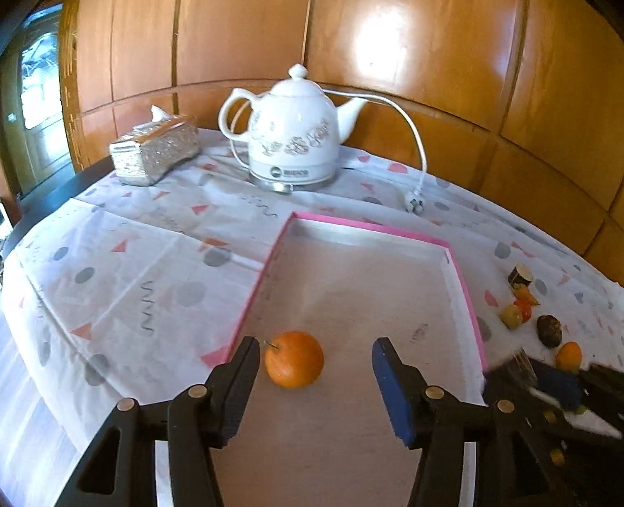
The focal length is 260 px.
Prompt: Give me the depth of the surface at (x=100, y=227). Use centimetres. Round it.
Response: 29 cm

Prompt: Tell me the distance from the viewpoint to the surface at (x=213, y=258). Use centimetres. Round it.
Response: 26 cm

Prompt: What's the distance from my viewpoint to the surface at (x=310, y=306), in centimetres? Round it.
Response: 22 cm

